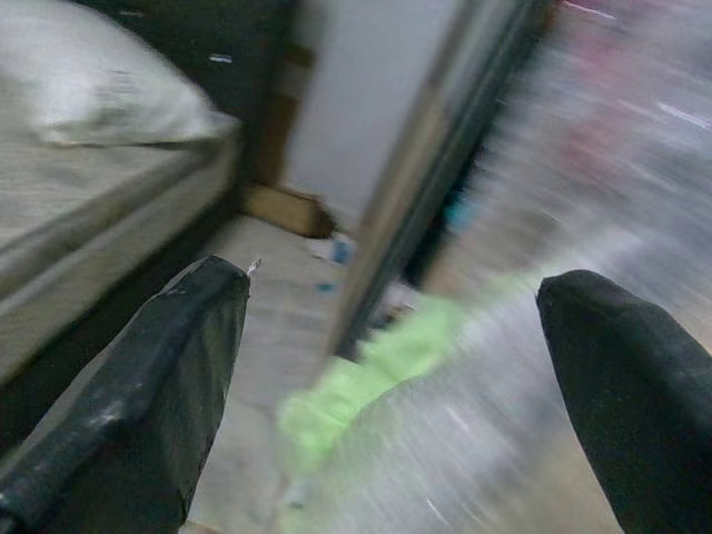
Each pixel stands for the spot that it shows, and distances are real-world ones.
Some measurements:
Straight-line distance, pixel (448,188) to pixel (114,46)?
They're about 30.9 inches apart.

Less than 60 inches between the lens and pixel (63,27)? Yes or no?
Yes.

Along the viewing direction, how far away is pixel (46,92)?
Close to 34.6 inches.

If I'm looking through this camera, how far away is pixel (114,46)?
The camera is 37.8 inches from pixel (114,46).

Please tell me whether pixel (100,208) or pixel (186,481) is farther from the camera.
pixel (100,208)

How far is pixel (109,165) from me, looking through this camera?
Its depth is about 34.3 inches.

Distance of pixel (448,188) from camera < 70 inches? Yes or no?
Yes.

